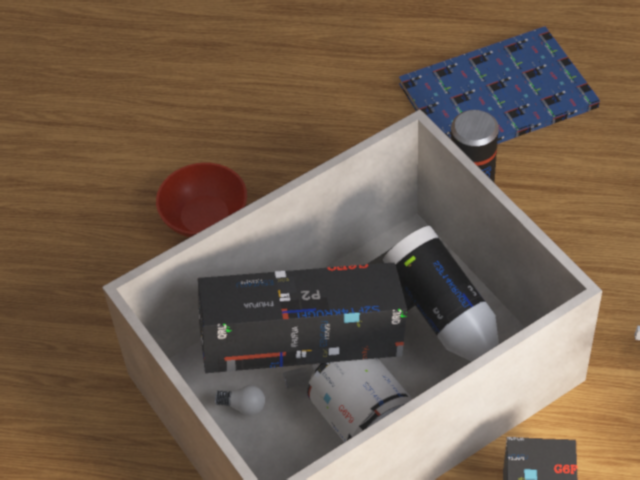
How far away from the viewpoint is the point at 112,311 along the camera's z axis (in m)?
1.471

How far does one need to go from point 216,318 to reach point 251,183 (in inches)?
13.93

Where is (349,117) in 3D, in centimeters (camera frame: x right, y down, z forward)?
(3.7, -15.4, 179.7)

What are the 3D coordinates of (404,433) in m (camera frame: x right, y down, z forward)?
(0.081, 0.185, 1.368)

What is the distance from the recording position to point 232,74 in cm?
185.1

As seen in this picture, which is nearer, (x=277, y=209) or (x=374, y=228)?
(x=277, y=209)

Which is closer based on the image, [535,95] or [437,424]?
[437,424]

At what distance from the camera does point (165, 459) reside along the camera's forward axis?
1.520m

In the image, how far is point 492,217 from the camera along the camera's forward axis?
5.004 feet

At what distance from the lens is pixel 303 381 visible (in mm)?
1552

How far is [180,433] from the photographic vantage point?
4.869 ft

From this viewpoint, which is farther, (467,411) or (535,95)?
(535,95)

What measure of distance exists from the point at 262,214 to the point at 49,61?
20.34 inches

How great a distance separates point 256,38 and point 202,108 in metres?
0.137

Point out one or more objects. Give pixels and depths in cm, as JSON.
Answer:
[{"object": "bowl", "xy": [200, 197], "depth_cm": 172.7}, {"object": "box", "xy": [301, 317], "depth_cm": 142.4}]

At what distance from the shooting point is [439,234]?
1.672m

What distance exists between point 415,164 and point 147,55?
1.475 feet

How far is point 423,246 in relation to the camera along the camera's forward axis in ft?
4.930
